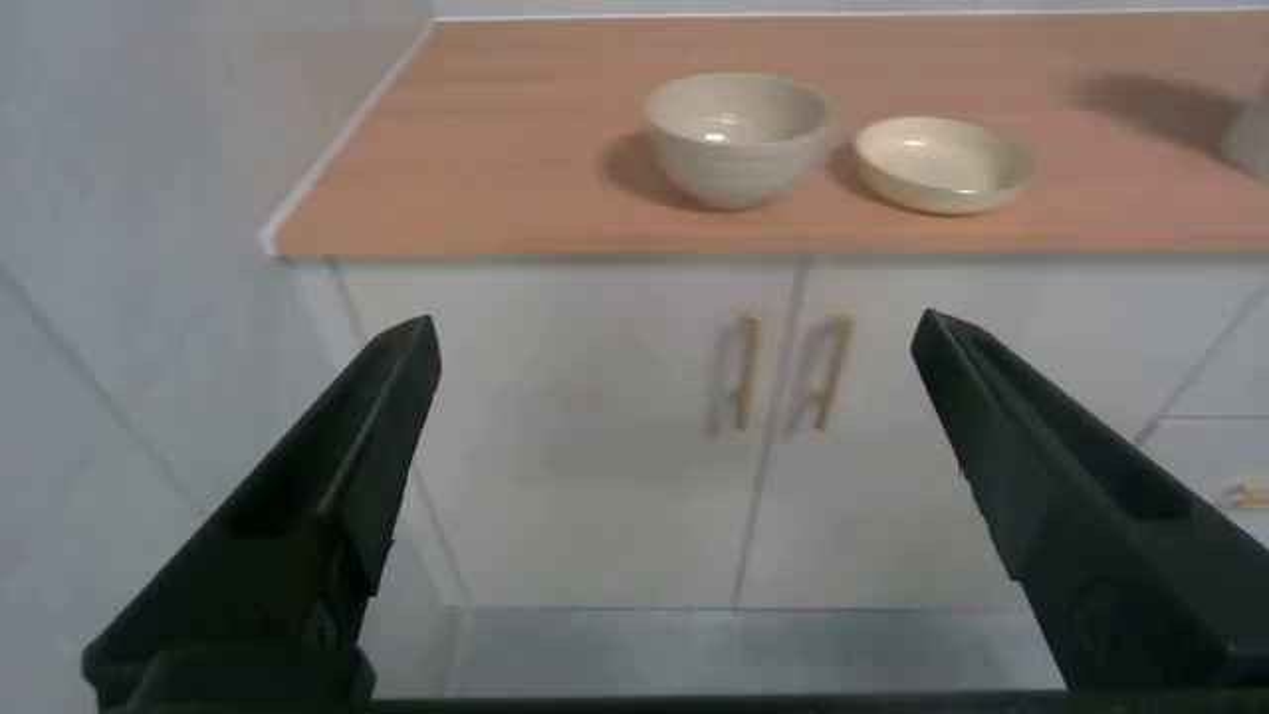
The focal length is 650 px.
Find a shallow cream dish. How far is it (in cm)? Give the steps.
Location: (942, 163)
Edges: (857, 166), (1026, 166)
Size in pixels = 1026 - 857 = 169 px
True size ~ 14.4 cm
Depth = focal length * true size / size in pixels = 650 * 14.4 / 169 = 55.4 cm
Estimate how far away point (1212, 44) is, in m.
0.80
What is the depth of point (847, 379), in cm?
62.5
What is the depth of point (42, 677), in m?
0.33
